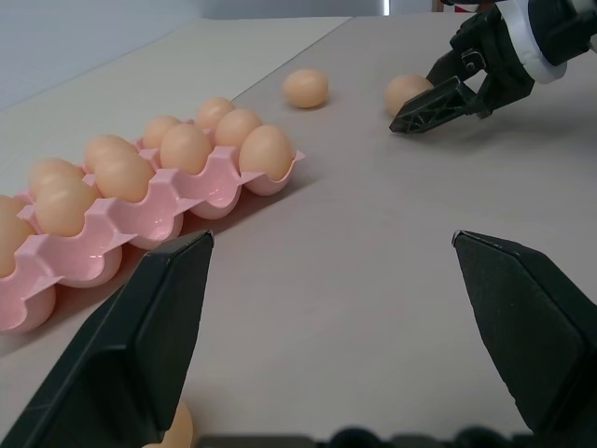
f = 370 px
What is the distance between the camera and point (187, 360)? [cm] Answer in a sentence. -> Point (187, 360) sits 8.1 cm from the camera.
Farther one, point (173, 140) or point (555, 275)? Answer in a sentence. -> Of point (173, 140) and point (555, 275), the more remote from the camera is point (173, 140).
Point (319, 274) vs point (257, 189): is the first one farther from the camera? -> no
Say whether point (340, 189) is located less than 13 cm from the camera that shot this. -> no
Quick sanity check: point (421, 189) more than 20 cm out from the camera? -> yes
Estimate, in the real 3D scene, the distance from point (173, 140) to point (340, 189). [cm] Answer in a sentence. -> From point (173, 140) to point (340, 189) it is 13.0 cm.
